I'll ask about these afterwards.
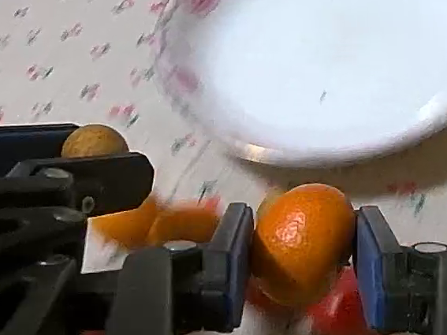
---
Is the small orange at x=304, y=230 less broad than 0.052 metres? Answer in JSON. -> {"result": true}
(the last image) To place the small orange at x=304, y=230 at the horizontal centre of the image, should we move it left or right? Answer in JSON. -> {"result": "left"}
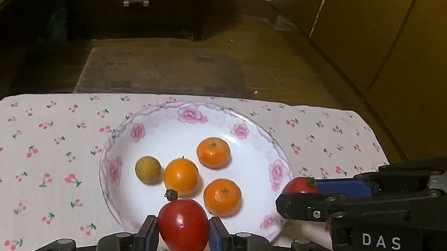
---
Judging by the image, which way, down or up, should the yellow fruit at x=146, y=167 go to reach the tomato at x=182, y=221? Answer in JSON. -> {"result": "down"}
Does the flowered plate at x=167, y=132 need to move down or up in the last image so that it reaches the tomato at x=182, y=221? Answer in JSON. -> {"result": "down"}
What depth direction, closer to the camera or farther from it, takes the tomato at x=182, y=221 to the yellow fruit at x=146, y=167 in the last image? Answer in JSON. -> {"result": "farther"}
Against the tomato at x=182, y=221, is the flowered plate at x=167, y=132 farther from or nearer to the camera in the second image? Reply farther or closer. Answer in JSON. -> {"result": "farther"}
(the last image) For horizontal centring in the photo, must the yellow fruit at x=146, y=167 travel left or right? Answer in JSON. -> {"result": "right"}
